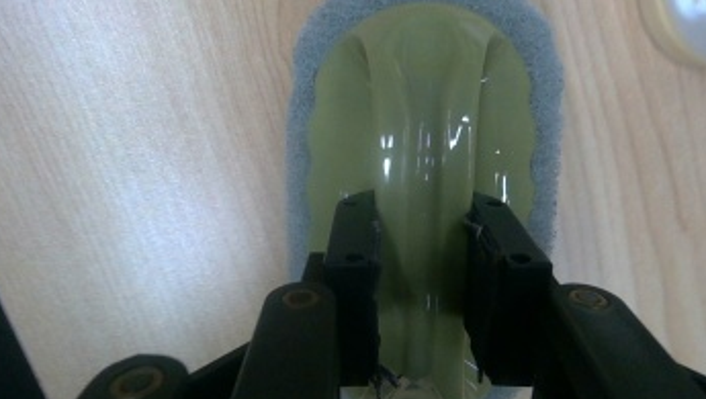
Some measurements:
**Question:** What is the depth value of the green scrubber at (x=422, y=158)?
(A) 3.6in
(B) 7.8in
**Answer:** A

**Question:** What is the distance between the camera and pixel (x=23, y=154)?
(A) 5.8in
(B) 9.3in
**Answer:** A

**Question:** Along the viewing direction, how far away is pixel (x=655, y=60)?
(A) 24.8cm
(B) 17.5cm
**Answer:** B

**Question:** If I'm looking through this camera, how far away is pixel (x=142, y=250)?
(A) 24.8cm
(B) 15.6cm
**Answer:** B

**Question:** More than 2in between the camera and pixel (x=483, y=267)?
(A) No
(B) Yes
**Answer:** B

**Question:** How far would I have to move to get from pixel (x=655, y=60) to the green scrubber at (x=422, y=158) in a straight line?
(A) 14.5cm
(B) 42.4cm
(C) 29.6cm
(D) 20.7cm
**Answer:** A

